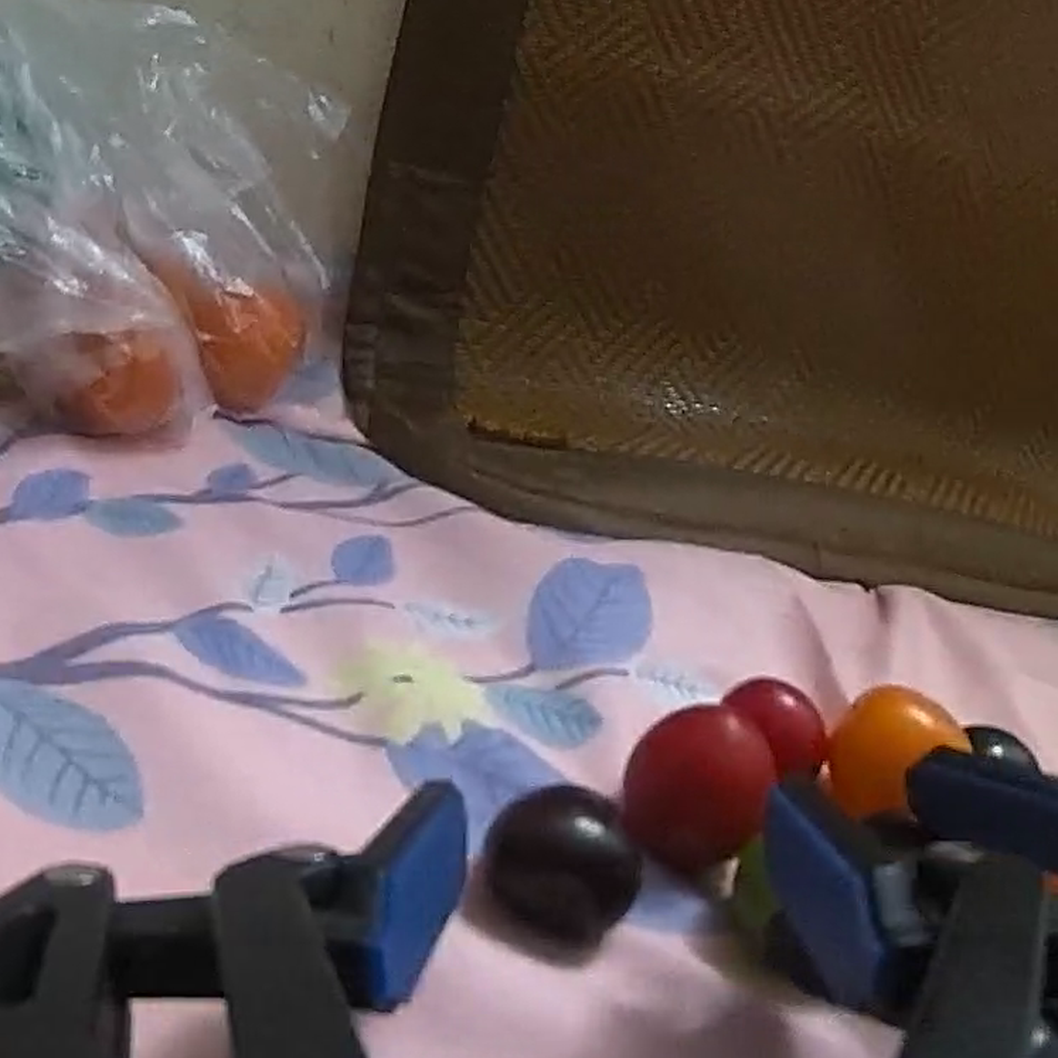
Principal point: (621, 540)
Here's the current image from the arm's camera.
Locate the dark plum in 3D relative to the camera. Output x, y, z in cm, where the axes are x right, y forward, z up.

(-1.2, 16.6, -5.1)

